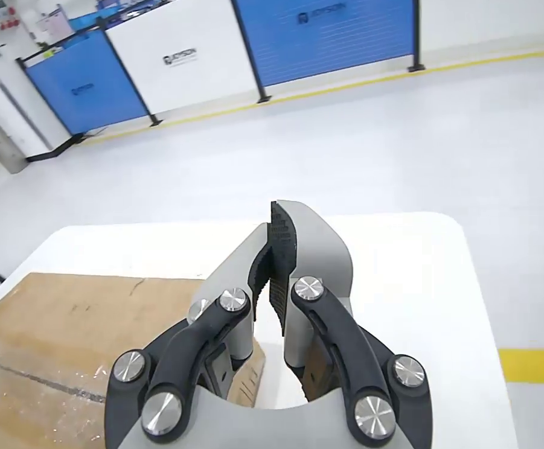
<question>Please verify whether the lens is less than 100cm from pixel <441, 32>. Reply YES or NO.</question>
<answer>NO.</answer>
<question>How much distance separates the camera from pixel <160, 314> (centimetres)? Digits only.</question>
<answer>27.6</answer>
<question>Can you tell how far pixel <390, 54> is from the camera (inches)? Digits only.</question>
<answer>95.9</answer>
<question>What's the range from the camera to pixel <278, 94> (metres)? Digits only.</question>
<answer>2.984</answer>
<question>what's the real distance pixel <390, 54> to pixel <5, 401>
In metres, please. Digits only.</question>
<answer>3.004</answer>
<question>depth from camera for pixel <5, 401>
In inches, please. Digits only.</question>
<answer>10.1</answer>
